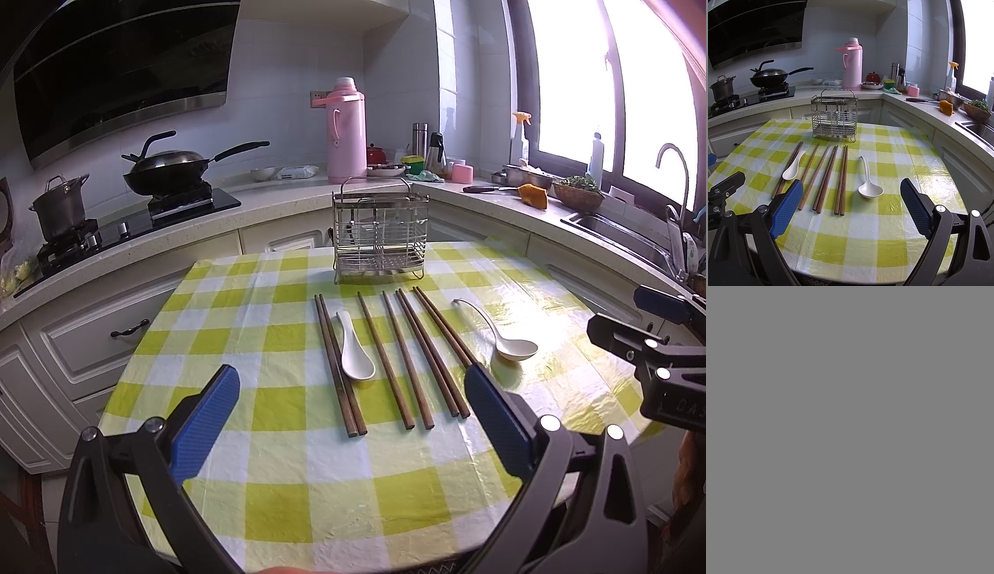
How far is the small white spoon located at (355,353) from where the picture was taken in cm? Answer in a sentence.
It's roughly 32 cm from the lens.
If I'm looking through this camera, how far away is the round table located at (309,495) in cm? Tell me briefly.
Estimated at 18 cm.
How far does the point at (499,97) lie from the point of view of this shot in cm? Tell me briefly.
Maybe 90 cm.
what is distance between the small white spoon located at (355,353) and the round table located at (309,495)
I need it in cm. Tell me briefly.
About 17 cm apart.
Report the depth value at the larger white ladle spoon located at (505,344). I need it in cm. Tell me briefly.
About 32 cm.
